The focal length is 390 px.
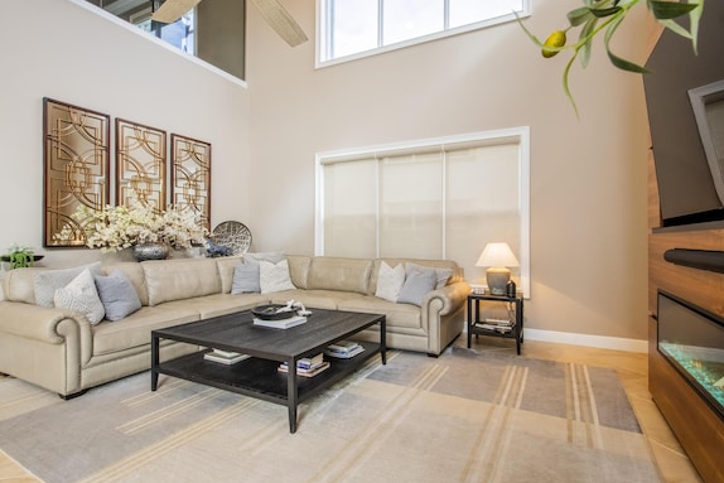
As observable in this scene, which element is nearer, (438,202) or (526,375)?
(526,375)

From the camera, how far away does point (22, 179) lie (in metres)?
3.42

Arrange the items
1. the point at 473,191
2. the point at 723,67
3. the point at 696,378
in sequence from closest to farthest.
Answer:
the point at 723,67 < the point at 696,378 < the point at 473,191

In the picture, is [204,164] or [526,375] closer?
[526,375]

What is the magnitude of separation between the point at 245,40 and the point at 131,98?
7.57ft

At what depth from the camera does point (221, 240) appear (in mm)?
5238

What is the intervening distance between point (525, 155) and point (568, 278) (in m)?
1.32

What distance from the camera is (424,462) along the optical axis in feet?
6.18

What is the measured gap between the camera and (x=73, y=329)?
253cm

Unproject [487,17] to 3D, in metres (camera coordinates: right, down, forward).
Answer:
(1.39, -2.49, 4.26)

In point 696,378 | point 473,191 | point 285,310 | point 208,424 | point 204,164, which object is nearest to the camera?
point 696,378

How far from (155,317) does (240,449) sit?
1575 millimetres

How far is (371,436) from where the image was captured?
6.91ft

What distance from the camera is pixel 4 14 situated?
10.8 ft

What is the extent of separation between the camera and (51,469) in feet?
5.99

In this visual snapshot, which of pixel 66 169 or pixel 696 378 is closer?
pixel 696 378

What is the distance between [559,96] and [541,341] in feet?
8.13

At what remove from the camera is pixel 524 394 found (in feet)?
8.75

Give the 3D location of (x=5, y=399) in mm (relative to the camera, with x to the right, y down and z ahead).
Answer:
(-2320, 1025, 2558)

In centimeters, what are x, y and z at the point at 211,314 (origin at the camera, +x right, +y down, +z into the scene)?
(-133, 64, 344)

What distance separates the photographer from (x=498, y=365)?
10.7 ft

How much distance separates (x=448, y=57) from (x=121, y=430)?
14.8 feet

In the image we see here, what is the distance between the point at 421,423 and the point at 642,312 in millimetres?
2659
